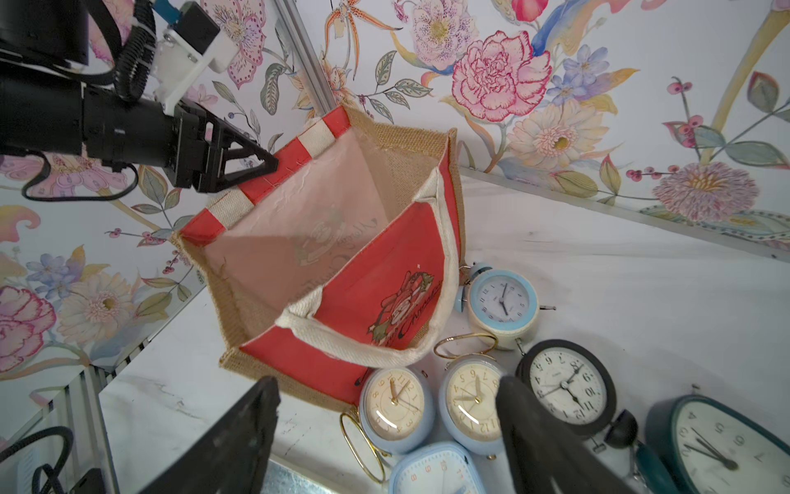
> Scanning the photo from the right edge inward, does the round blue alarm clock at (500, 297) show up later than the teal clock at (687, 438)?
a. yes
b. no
a
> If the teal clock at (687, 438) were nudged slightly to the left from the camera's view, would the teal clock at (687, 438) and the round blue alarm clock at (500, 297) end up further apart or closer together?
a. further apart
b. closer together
b
